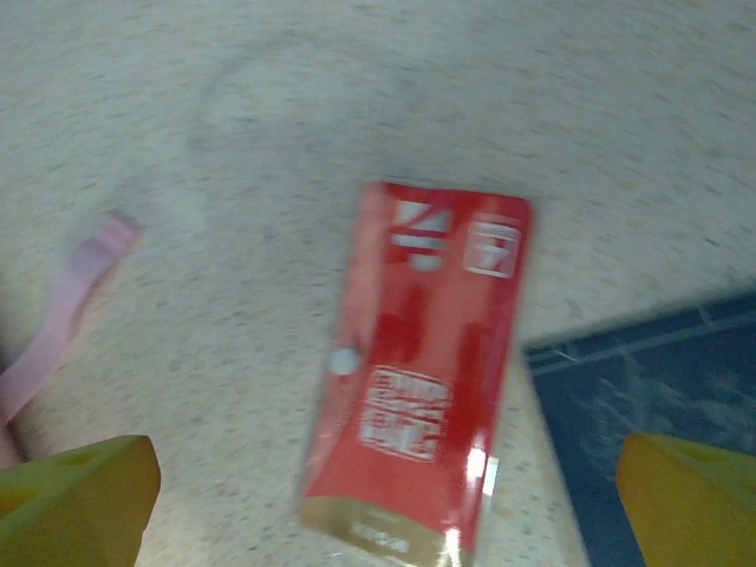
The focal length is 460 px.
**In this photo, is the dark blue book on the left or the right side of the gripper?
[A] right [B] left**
A

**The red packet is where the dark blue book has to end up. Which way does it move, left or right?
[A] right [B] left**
B

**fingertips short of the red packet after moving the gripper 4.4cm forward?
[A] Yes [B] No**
A

